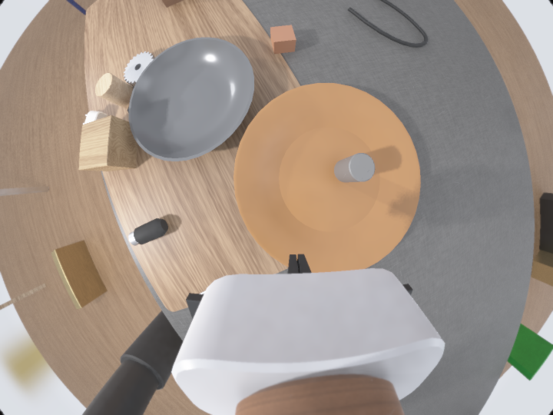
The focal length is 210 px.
From the lens, the bowl located at <190, 98> is about 20.2 centimetres away.
From the lens, the plug located at <148, 231> is about 20.0 centimetres away.
From the lens, point <266, 118> is about 18.8 centimetres away.
From the lens, the cube located at <283, 39> is about 17.6 centimetres away.
From the lens, the gear located at <136, 66> is about 18.3 centimetres away.
